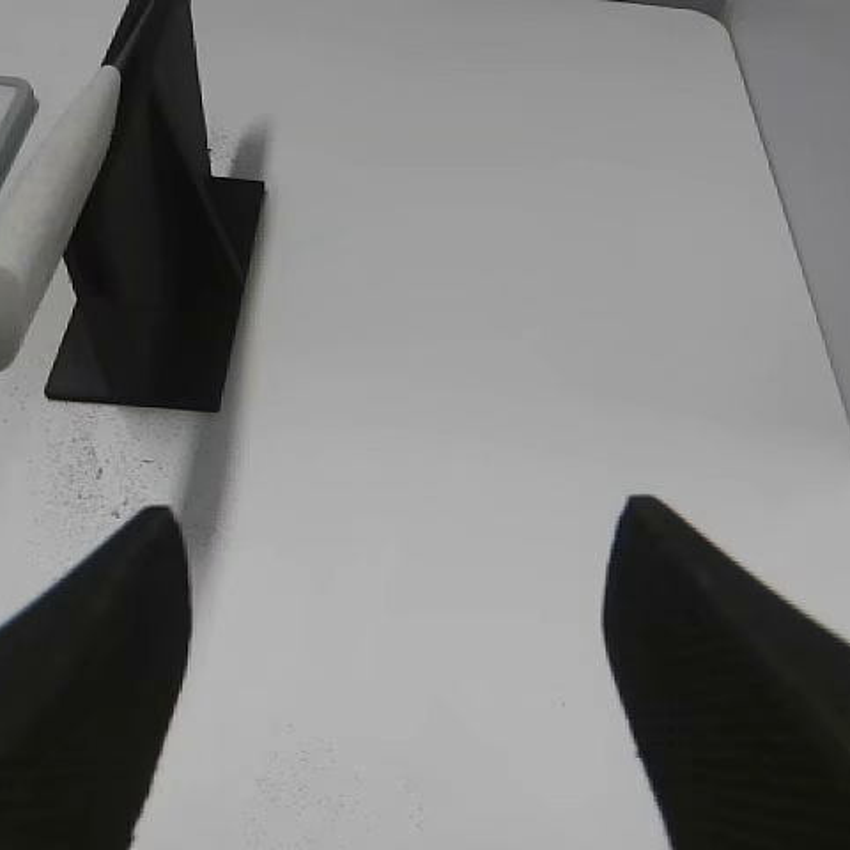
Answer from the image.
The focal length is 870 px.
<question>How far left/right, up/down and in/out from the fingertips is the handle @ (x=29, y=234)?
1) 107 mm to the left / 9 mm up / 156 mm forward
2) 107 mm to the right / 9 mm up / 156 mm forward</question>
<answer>1</answer>
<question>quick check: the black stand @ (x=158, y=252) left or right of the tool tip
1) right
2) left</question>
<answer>2</answer>
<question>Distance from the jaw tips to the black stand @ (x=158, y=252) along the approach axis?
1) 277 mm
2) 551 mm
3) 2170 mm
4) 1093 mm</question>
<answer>1</answer>
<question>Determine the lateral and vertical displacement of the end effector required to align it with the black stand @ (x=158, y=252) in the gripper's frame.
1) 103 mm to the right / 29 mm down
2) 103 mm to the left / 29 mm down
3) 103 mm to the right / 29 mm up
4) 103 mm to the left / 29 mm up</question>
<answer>2</answer>
